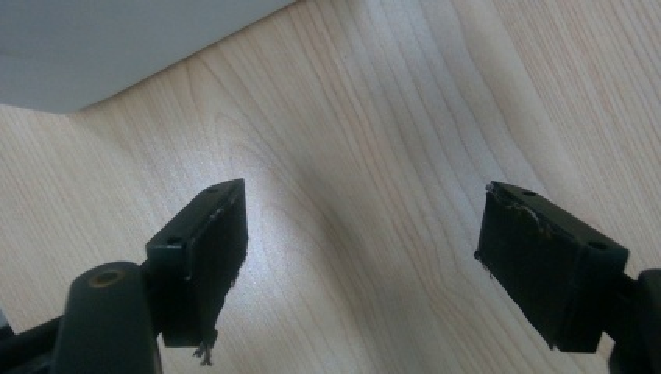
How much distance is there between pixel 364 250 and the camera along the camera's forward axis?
0.498 ft

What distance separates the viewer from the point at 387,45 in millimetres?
149

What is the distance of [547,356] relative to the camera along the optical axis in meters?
0.155

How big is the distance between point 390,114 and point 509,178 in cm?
6.1

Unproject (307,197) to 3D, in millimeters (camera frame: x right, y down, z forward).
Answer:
(-10, 5, 150)

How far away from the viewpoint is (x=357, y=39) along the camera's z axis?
148 millimetres

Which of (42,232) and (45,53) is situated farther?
(42,232)

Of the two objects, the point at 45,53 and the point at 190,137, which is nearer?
the point at 45,53

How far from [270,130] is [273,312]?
0.081 meters

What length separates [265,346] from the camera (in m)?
0.152

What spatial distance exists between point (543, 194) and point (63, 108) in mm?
205

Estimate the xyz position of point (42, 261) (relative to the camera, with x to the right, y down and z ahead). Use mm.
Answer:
(-127, 33, 148)

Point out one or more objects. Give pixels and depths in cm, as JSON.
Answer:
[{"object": "white box", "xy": [102, 47], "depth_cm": 10.6}]

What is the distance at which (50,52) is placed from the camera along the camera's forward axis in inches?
3.81

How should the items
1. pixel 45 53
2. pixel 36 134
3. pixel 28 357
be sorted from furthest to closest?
1. pixel 36 134
2. pixel 45 53
3. pixel 28 357

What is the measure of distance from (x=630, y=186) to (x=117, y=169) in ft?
0.753

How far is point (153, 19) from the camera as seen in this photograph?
10.6 centimetres

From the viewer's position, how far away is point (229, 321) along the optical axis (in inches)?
5.97
